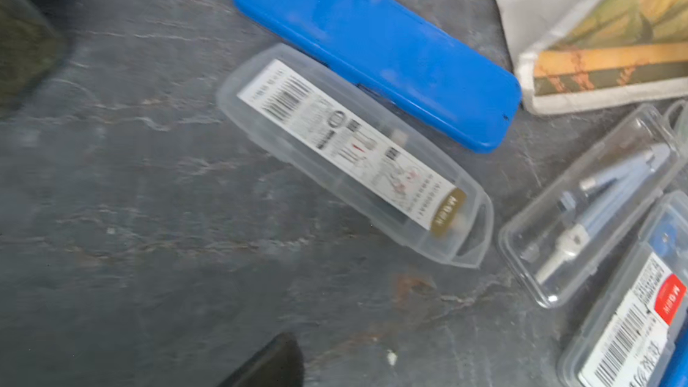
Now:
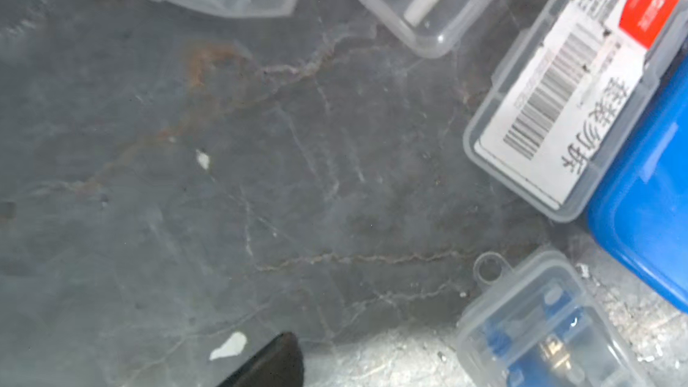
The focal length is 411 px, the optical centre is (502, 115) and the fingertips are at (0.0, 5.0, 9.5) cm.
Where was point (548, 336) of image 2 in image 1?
out of view
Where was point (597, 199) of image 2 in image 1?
out of view
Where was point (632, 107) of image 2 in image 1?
[662, 361]
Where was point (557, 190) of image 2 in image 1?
out of view
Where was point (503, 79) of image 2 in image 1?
[592, 331]
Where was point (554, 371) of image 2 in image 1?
out of view
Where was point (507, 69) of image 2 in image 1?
[595, 325]
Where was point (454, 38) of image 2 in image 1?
[565, 299]
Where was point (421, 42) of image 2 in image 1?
[544, 298]
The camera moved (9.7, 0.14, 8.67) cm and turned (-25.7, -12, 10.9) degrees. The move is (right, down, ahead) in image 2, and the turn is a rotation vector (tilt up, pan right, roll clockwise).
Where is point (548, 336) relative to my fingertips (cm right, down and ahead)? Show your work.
Match in image 1: out of view, so can't triangulate
Estimated depth ≈ 11.8 cm
Right of the camera ≈ 1.3 cm
Down from the camera ≈ 5.9 cm
Offset = (right, down, depth) − fingertips = (1.3, 5.9, 11.8) − (0.0, 5.0, 9.5) = (1.3, 0.9, 2.3) cm
Would closing now pinch that exact spot? no
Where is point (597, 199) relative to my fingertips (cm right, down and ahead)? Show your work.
Match in image 1: out of view, so can't triangulate
Estimated depth ≈ 12.4 cm
Right of the camera = (x − centre x) × depth / focal length = (597 − 502) × 12.4 / 411 = 2.9 cm
Down from the camera = (y − centre y) × depth / focal length = (199 − 115) × 12.4 / 411 = 2.5 cm
Offset = (right, down, depth) − fingertips = (2.9, 2.5, 12.4) − (0.0, 5.0, 9.5) = (2.9, -2.5, 2.9) cm
Would closing now pinch that exact spot? no
